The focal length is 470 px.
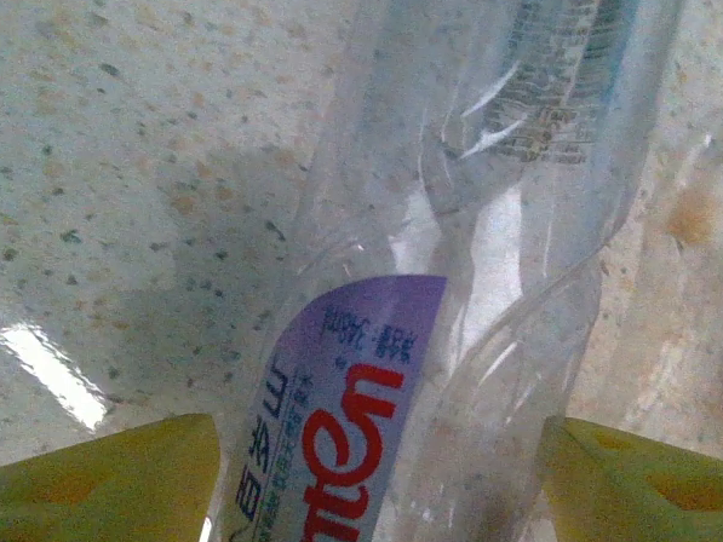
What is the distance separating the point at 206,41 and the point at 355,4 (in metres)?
0.03

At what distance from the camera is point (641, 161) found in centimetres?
12.8

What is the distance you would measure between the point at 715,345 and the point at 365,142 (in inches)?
5.02

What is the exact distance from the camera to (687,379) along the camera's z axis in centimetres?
14.3

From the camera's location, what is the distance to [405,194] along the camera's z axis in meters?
0.11

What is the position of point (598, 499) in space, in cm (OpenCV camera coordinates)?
(3.6, 3.4, 7.0)

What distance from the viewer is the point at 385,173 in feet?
0.36

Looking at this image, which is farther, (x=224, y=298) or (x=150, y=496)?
(x=224, y=298)

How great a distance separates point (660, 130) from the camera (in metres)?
0.13

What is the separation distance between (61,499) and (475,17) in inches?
4.83

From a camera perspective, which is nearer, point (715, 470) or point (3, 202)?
point (715, 470)

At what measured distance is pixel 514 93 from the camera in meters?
0.11

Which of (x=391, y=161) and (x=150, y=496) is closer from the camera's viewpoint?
(x=150, y=496)

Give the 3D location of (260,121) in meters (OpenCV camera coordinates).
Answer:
(-0.022, -0.033, 0.103)

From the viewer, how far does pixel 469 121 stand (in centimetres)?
11.0

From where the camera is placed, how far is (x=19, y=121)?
0.304 ft

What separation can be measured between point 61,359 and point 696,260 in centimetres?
17.0

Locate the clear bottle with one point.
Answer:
(469, 281)
